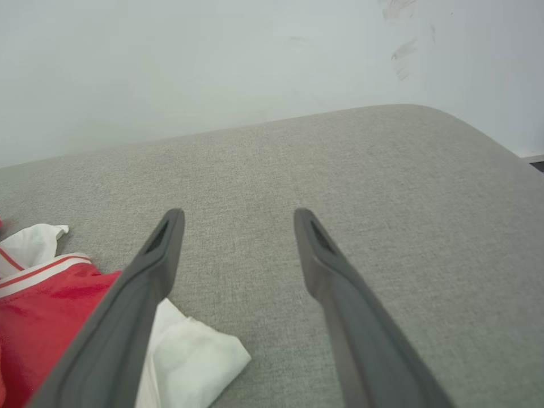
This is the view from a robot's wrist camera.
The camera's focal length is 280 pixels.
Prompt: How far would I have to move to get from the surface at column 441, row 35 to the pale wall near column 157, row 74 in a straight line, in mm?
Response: ~532 millimetres

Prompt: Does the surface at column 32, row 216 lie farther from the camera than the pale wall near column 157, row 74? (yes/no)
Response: no

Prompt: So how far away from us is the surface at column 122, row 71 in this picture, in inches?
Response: ~18.6 inches

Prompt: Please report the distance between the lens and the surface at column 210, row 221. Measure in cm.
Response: ~24.3 centimetres

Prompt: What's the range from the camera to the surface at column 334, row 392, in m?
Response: ~0.154 metres

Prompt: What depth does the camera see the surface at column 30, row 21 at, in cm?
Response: ~39.5 centimetres

